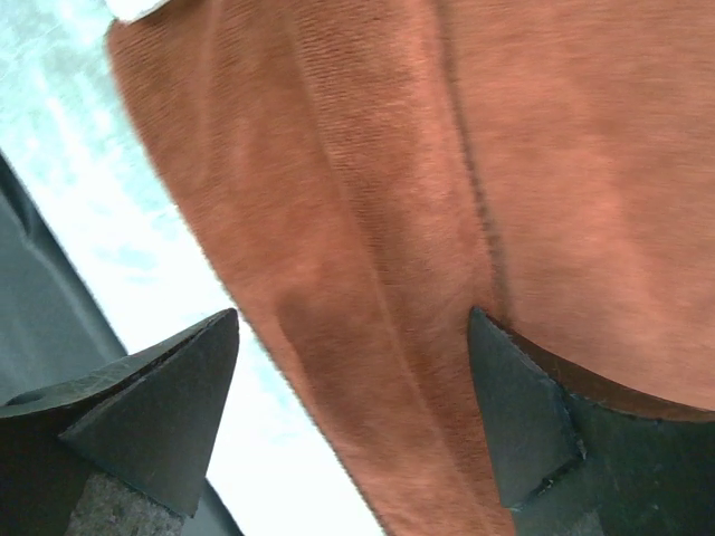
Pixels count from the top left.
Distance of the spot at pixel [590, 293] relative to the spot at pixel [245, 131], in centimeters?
Close to 12.5 centimeters.
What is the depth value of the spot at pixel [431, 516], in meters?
About 0.186 meters.
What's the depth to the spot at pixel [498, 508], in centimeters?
The camera is 17.7 centimeters from the spot at pixel [498, 508].
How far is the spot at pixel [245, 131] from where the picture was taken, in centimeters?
Depth: 14.9 centimeters.
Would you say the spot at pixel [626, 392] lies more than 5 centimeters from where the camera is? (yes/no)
yes
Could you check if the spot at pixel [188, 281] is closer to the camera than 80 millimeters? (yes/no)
no
